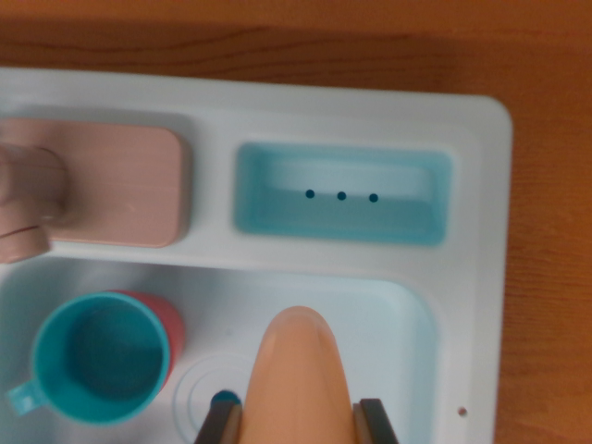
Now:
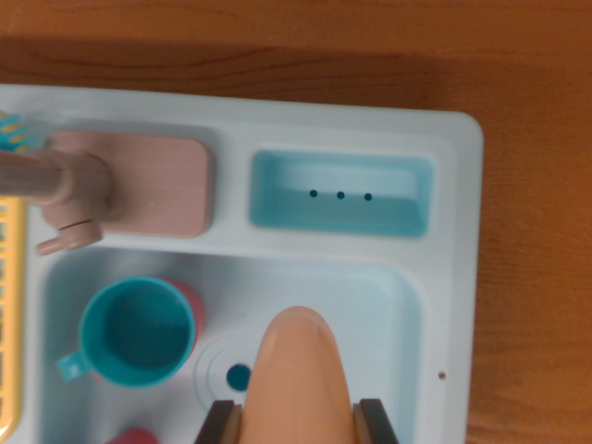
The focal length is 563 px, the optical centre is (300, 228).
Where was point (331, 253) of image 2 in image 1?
[331, 265]
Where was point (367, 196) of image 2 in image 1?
[373, 197]
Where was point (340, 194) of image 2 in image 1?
[341, 195]
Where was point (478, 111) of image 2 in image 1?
[499, 100]
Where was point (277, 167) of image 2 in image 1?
[266, 163]
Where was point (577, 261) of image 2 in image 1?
out of view
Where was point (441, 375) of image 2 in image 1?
[461, 411]
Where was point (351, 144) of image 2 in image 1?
[354, 135]
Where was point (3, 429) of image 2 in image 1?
out of view
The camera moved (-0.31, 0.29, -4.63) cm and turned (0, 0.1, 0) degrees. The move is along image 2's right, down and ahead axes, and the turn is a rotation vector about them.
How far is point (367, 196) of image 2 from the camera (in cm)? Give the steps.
Same point in image 1: (373, 197)
Lens distortion: small
With the camera's turn undone = (373, 197) rotated by (0, -0.1, 0) degrees = (372, 197)
Disparity in x = 372 - 367 = 5 px, too small to triangulate
Depth by eye ≈ 33.1 cm
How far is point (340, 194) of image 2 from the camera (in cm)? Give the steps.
Same point in image 1: (341, 195)
Lens distortion: small
With the camera's turn undone = (341, 195) rotated by (0, -0.1, 0) degrees = (340, 195)
Disparity in y = 195 - 194 = 1 px, too small to triangulate
Depth by eye ≈ 33.2 cm
